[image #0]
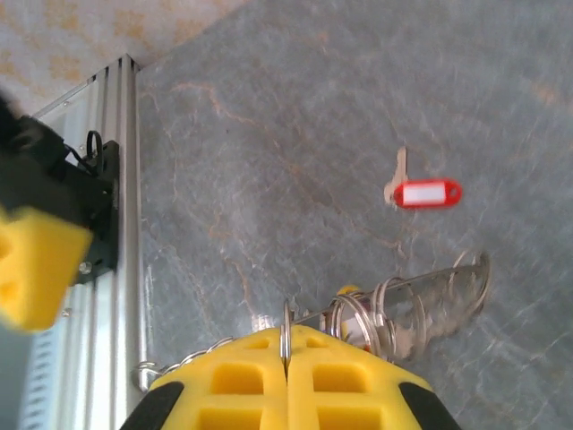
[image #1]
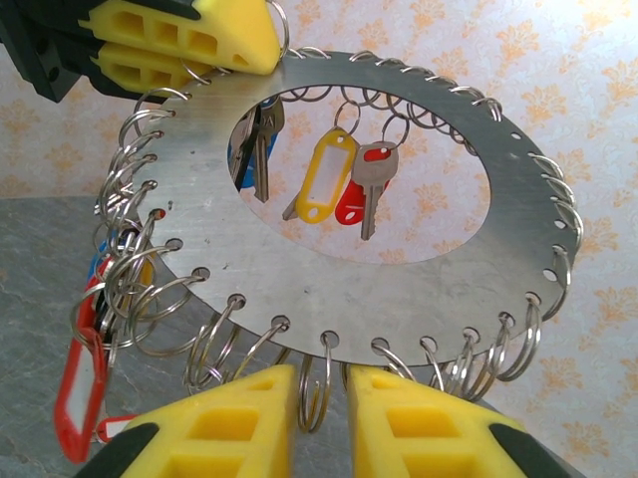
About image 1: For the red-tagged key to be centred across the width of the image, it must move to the right.
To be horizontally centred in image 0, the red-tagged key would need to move left.
